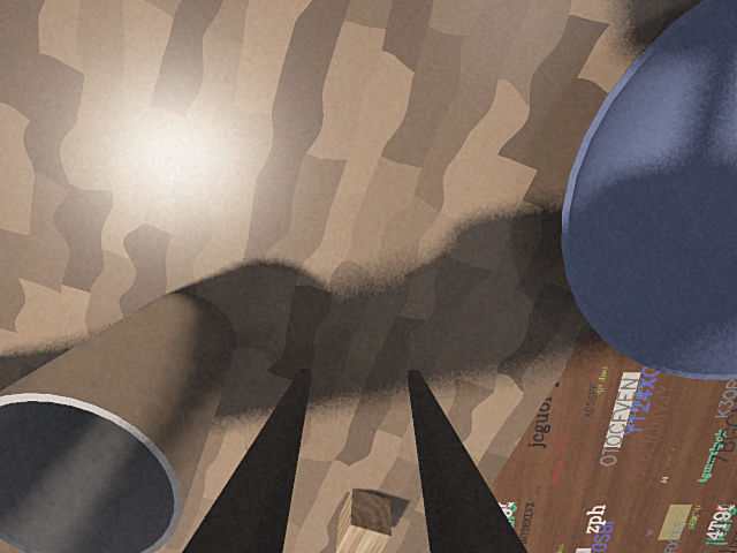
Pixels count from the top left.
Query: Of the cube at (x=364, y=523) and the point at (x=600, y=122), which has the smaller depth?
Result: The point at (x=600, y=122)
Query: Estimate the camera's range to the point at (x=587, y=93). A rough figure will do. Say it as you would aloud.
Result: Eight inches
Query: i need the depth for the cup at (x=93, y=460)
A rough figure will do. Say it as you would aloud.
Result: Eight inches
